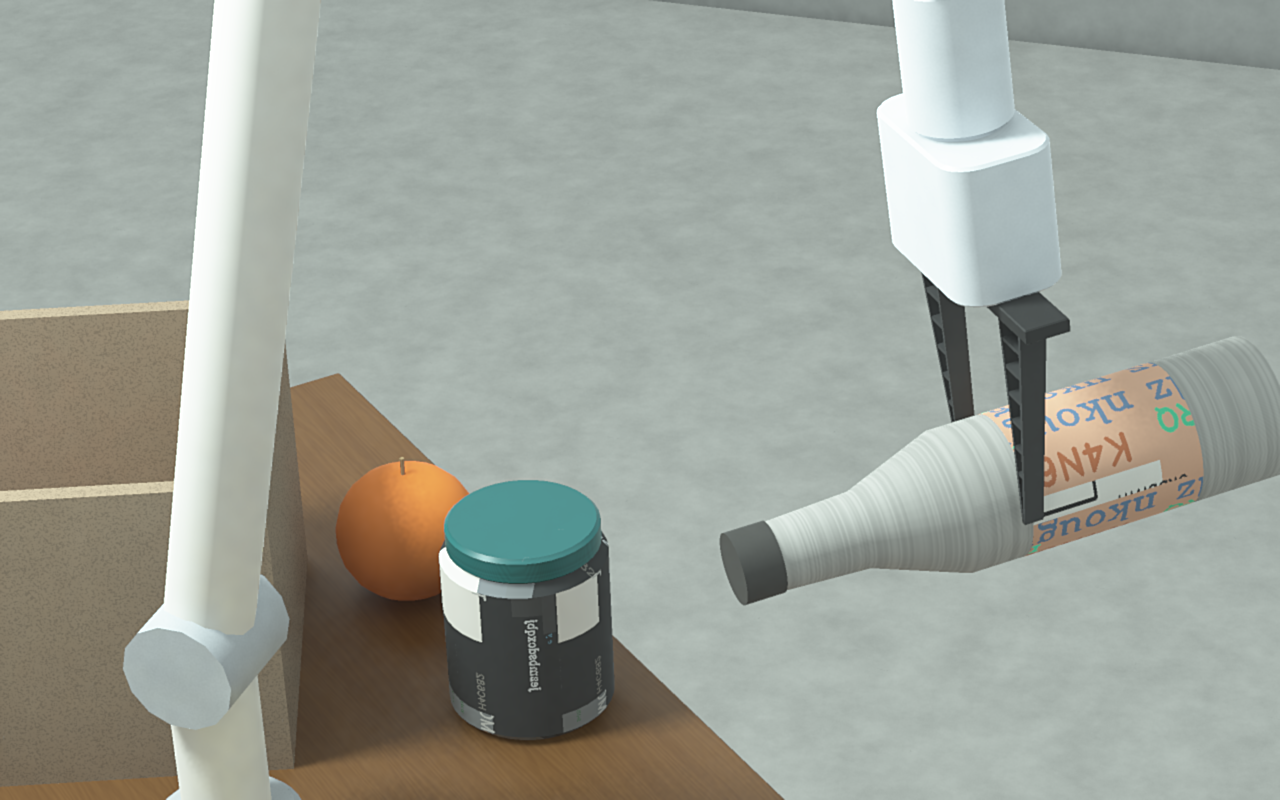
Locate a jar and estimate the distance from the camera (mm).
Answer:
(527, 609), 1510 mm

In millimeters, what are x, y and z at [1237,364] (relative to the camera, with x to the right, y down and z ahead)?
(241, -14, 1210)

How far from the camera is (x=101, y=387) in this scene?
5.385ft

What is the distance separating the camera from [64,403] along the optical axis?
1.65 meters

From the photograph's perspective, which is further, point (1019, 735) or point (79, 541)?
point (1019, 735)

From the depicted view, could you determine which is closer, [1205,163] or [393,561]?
[393,561]

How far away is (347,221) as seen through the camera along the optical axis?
411.4 cm

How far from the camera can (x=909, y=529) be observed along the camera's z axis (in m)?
1.18

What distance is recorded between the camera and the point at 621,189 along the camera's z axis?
4.17 meters

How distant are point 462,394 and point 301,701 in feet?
6.89

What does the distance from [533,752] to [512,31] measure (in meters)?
3.22

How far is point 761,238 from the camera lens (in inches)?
158.70

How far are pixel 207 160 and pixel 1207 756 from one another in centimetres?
196.1

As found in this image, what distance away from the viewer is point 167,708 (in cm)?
139.3

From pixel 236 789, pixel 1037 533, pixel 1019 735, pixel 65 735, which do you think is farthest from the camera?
pixel 1019 735

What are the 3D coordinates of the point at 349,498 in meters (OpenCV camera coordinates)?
(-0.160, 0.054, 1.653)

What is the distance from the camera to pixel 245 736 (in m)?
1.42

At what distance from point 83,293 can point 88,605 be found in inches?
99.27
